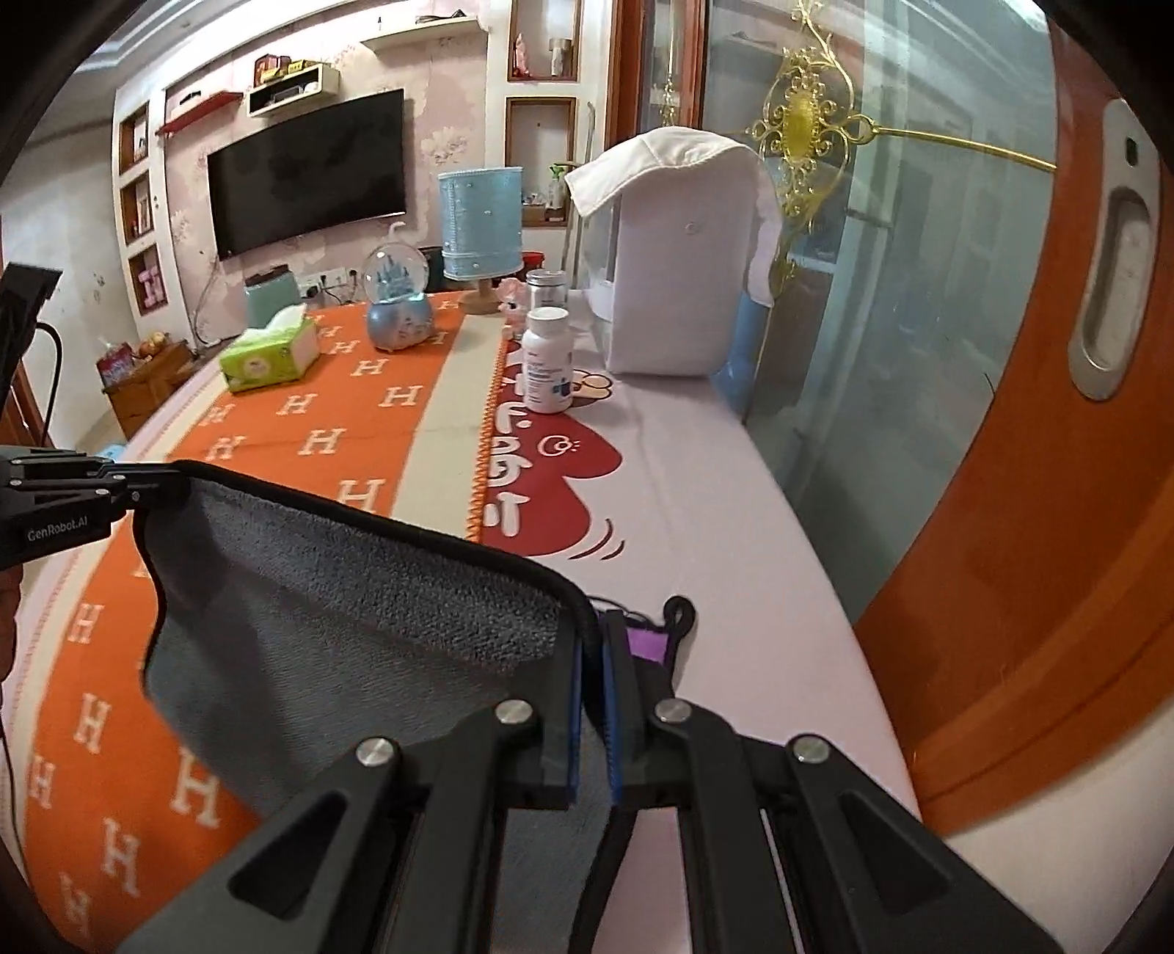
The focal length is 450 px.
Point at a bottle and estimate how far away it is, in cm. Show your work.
Location: (548, 343)
Edge pixels: (522, 359), (571, 359)
Apparent span = 571 - 522 = 49 px
True span ≈ 4.8 cm
Distance from the camera = focal length × true span / apparent span = 450 × 4.8 / 49 = 44.1 cm
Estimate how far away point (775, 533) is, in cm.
34.1
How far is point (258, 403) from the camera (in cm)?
47.2
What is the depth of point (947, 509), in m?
0.21
